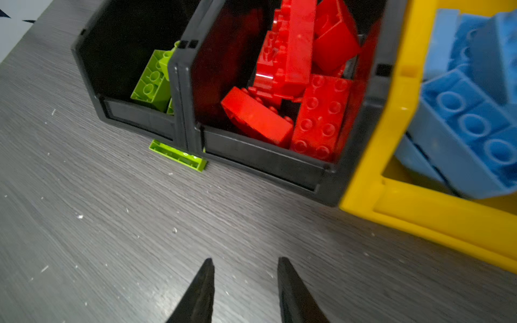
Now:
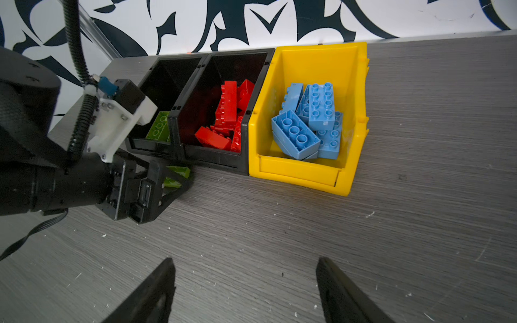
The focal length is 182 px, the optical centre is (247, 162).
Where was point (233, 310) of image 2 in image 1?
out of view
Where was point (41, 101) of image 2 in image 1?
moved
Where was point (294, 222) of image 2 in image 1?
[408, 281]
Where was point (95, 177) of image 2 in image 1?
moved
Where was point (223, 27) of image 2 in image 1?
out of view
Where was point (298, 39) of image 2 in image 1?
out of view
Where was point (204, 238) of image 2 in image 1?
[233, 263]
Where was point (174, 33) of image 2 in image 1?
out of view
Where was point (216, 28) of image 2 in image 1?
out of view
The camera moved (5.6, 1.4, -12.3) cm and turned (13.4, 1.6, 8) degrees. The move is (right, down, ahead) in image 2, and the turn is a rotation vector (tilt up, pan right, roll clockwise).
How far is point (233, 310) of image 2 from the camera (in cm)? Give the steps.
In image 1: out of view, so can't triangulate
Depth: about 20.2 cm
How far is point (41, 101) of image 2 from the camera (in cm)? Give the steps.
In image 1: it moved, so can't triangulate
Depth: about 13.6 cm
